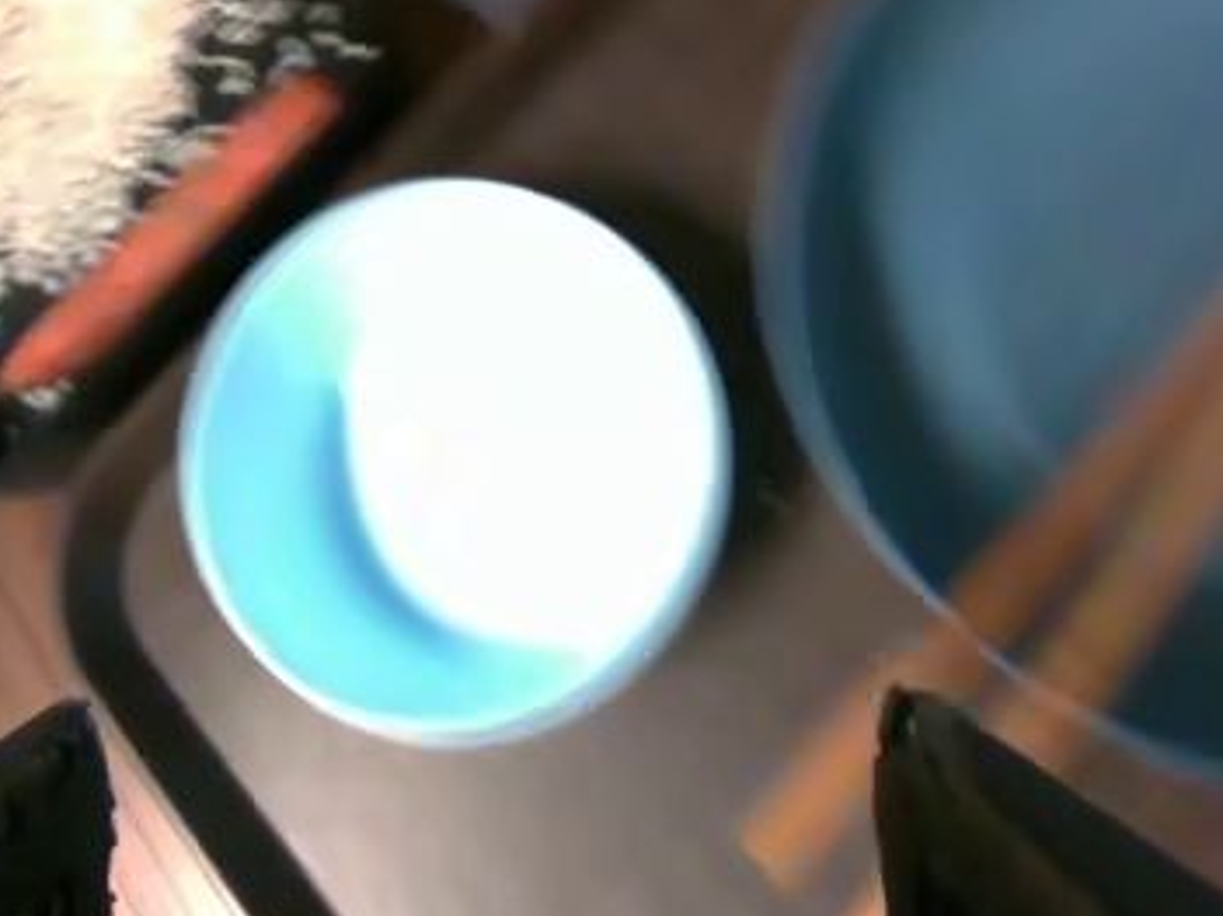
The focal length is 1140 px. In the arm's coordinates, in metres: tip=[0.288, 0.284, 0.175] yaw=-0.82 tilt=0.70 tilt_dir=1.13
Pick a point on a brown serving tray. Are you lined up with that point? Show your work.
Brown serving tray: pixel (513, 875)
Spot straight below the gripper: (702, 692)
Offset right in the picture: about -0.046 m
Offset up in the picture: about -0.043 m
Picture right, in the arm's axes = (cos(yaw), sin(yaw)) = (cos(-0.82), sin(-0.82)) = (0.682, -0.731)
Picture up, in the arm's axes = (-sin(yaw), cos(yaw)) = (0.731, 0.682)
Move = offset right * picture right + offset up * picture up = -0.046 * (0.682, -0.731) + (-0.043) * (0.731, 0.682) = (-0.063, 0.004) m
Target = tip + move = (0.288, 0.284) + (-0.063, 0.004) = (0.225, 0.288) m
Distance to move = sqrt((-0.063)^2 + 0.004^2) = 0.063 m
Lined up (within 0.02 m)? 0.063 >= 0.02, so no
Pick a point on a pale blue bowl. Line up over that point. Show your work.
Pale blue bowl: pixel (451, 451)
Spot straight below the gripper: (702, 692)
Offset right in the picture: about -0.061 m
Offset up in the picture: about 0.058 m
Picture right, in the arm's axes = (cos(yaw), sin(yaw)) = (cos(-0.82), sin(-0.82)) = (0.682, -0.731)
Picture up, in the arm's axes = (-sin(yaw), cos(yaw)) = (0.731, 0.682)
Move = offset right * picture right + offset up * picture up = -0.061 * (0.682, -0.731) + 0.058 * (0.731, 0.682) = (0.001, 0.084) m
Target = tip + move = (0.288, 0.284) + (0.001, 0.084) = (0.289, 0.368) m
Distance to move = sqrt(0.001^2 + 0.084^2) = 0.084 m
Lined up before moving (within 0.02 m)? 0.084 >= 0.02, so no
